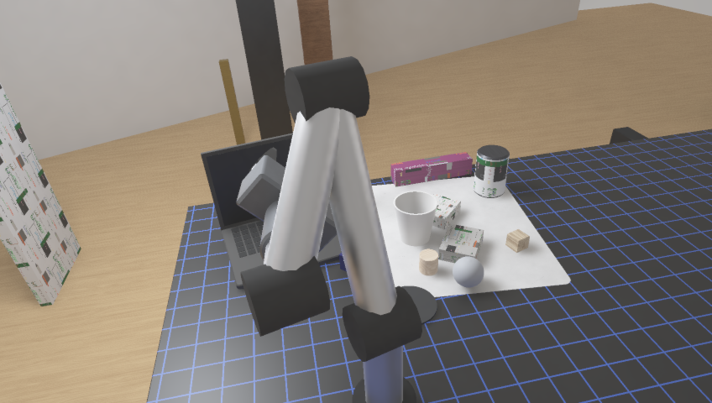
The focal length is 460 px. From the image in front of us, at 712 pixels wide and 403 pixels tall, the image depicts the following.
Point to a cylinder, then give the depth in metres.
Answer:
[428, 262], 0.866 metres

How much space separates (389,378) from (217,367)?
12.29 inches

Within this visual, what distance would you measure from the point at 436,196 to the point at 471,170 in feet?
0.601

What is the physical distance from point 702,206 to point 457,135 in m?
1.831

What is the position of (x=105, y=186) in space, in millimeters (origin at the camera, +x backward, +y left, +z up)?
(-2508, 1376, 81)

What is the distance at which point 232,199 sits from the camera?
1.012 metres

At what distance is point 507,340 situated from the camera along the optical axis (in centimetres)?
74.6

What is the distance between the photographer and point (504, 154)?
1054mm

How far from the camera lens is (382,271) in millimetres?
522

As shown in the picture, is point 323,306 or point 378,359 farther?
point 378,359

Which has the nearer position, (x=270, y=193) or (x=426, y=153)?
(x=270, y=193)

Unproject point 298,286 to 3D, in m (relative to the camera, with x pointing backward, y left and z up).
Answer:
(-0.448, 0.056, -0.084)

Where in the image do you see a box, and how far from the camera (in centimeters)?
(431, 169), 116.5 centimeters

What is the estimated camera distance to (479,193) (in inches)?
43.49

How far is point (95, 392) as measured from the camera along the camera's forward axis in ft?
4.619

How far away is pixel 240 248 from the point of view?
97.1 cm

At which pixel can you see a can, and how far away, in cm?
[491, 170], 105.8 cm

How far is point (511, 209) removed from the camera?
105.7 cm

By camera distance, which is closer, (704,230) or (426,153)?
(704,230)

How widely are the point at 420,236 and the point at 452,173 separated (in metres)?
0.307
